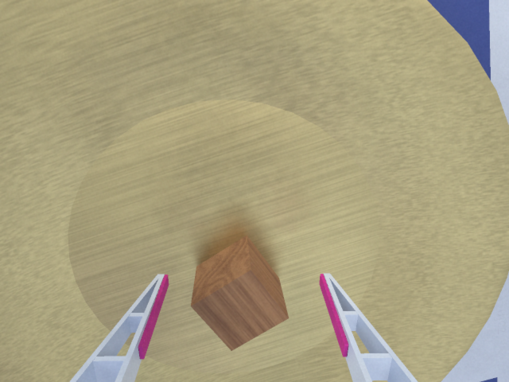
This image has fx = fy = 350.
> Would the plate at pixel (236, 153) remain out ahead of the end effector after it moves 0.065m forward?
No
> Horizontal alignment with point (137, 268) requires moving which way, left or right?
left
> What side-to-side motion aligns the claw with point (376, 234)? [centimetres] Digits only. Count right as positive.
+6.6
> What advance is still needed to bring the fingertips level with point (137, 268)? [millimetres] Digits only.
23
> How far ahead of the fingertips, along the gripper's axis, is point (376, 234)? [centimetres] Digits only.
2.9
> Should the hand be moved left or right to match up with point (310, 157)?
right
